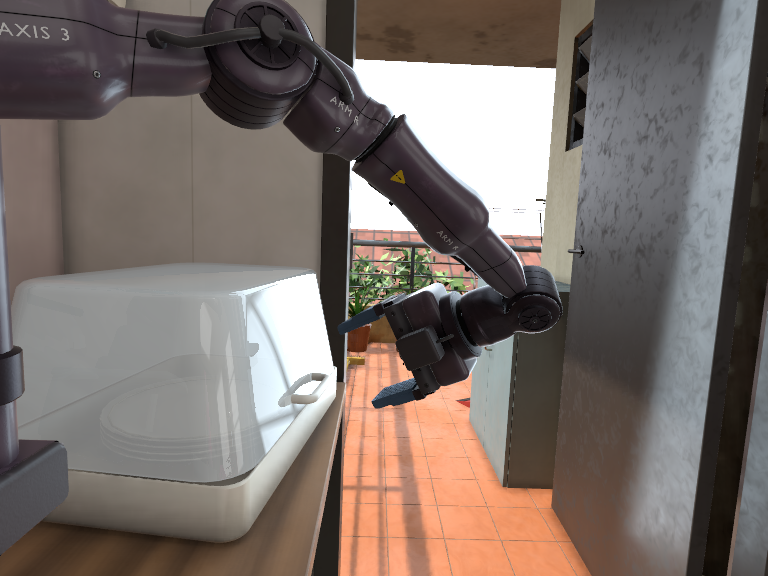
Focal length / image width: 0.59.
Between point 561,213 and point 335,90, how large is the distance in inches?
88.70

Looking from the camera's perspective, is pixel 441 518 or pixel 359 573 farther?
pixel 441 518

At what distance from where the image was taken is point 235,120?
319mm

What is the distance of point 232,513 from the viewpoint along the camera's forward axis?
1.218ft

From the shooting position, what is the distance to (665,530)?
1.079 m

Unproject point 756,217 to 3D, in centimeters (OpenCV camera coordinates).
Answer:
(92.2, -17.4, 113.8)

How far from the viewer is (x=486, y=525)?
5.578 ft

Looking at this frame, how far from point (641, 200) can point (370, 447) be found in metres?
1.649

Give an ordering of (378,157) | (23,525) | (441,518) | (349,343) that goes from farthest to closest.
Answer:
(349,343) → (441,518) → (378,157) → (23,525)

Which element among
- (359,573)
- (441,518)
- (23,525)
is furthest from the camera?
(441,518)

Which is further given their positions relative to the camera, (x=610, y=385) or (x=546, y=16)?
(x=546, y=16)

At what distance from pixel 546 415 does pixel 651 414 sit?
2.623ft

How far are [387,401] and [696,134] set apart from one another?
3.256 feet

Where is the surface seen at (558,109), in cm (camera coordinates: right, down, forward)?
(92.3, -94.5, 243.4)

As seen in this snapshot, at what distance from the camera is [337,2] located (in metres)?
0.724

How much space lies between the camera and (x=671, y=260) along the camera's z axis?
3.603 ft

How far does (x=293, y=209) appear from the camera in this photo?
2.516 feet

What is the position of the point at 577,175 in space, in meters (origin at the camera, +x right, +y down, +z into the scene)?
(0.914, -0.531, 2.172)

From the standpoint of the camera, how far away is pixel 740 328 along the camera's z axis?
3.855 feet

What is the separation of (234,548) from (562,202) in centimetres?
231.0

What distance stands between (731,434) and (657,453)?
0.244 m

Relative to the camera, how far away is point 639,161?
4.136ft

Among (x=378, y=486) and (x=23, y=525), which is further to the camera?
(x=378, y=486)
